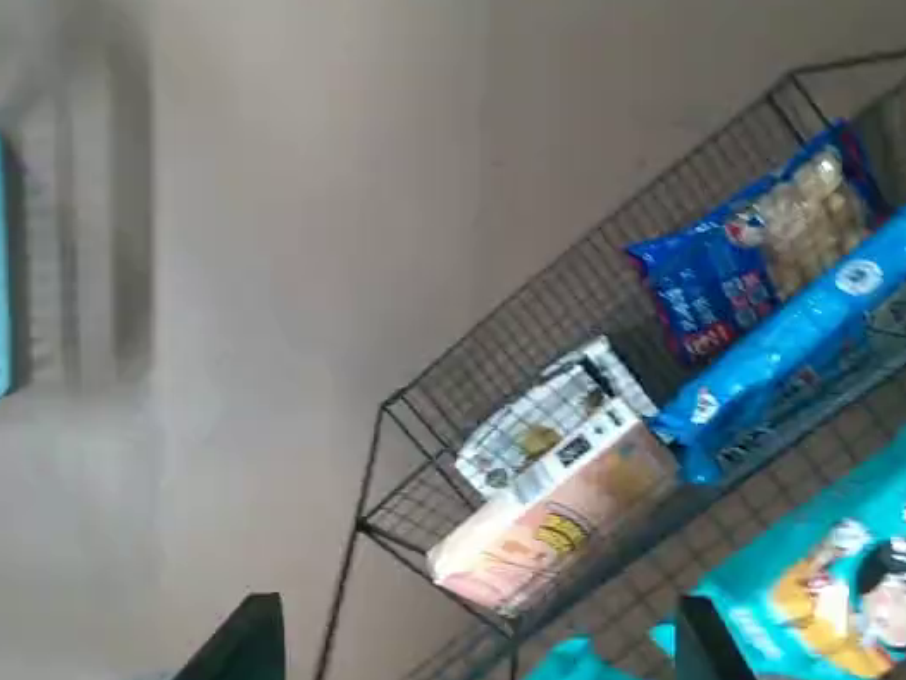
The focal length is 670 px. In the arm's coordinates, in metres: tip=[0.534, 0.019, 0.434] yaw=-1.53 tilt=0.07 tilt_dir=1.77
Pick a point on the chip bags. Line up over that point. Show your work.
Chip bags: pixel (881, 581)
Going straight down, the gripper lands at: (545, 369)
Error right in the picture ≈ 0.110 m
Error up in the picture ≈ -0.015 m
Picture right, in the arm's axes = (cos(yaw), sin(yaw)) = (cos(-1.53), sin(-1.53)) = (0.041, -0.999)
Picture up, in the arm's axes = (-sin(yaw), cos(yaw)) = (0.999, 0.041)
Move = error right × picture right + error up × picture up = 0.110 × (0.041, -0.999) + (-0.015) × (0.999, 0.041) = (-0.010, -0.111) m
Target = tip + move = (0.534, 0.019) + (-0.010, -0.111) = (0.524, -0.092) m
Length of the move = √((-0.010)² + (-0.111)²) = 0.111 m
Lined up already (within 0.02 m)? 0.111 ≥ 0.02, so no
